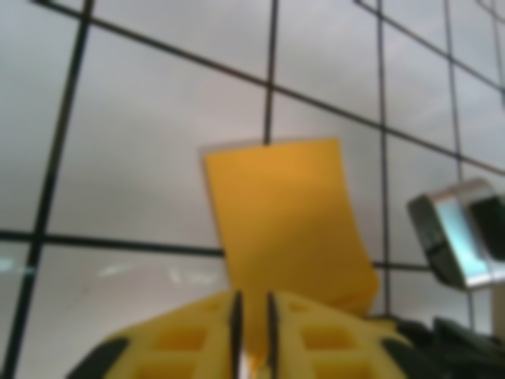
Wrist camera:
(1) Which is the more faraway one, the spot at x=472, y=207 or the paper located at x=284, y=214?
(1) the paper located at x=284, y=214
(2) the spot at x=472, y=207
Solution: (1)
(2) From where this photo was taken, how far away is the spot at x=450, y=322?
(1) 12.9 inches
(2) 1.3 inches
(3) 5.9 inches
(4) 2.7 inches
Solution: (3)
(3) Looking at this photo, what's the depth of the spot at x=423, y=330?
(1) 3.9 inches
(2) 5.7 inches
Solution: (2)
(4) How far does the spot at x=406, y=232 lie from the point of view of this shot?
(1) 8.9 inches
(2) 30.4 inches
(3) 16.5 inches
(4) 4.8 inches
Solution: (1)
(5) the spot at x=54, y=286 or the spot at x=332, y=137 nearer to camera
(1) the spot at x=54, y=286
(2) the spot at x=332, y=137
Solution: (1)
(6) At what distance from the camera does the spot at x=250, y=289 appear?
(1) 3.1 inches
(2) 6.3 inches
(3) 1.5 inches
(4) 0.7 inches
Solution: (2)
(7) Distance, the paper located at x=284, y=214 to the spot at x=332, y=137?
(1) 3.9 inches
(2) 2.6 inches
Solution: (2)
